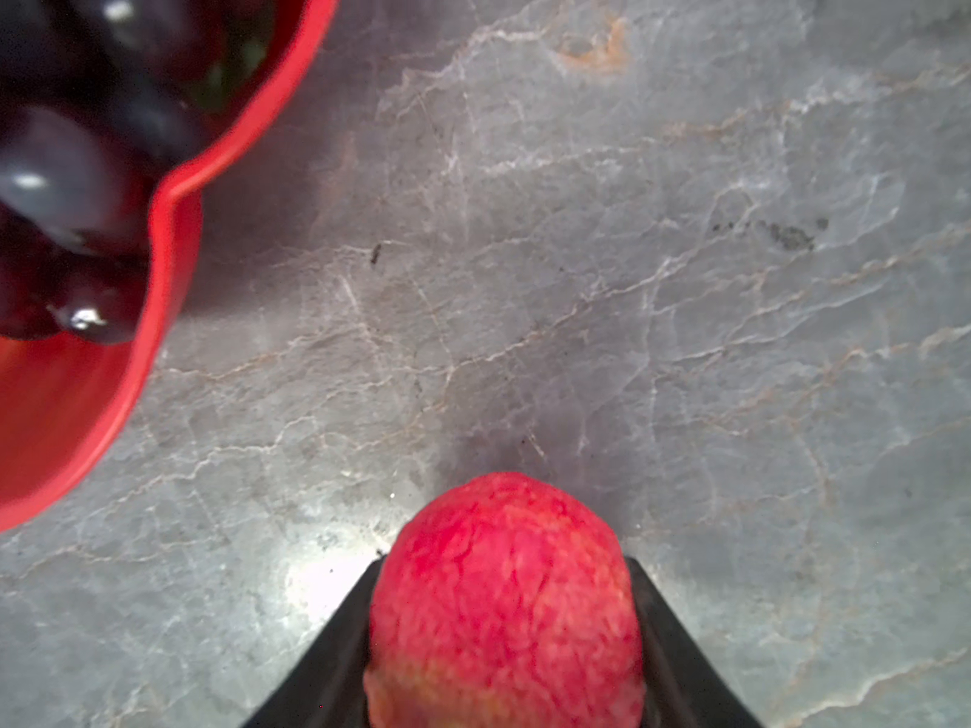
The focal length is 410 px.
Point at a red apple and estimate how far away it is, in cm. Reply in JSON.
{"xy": [507, 643], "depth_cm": 6.6}
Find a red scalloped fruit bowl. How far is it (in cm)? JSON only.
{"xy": [17, 411], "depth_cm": 8.8}
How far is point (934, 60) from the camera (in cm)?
9.8
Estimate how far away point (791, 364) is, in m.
0.105
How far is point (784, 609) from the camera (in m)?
0.109
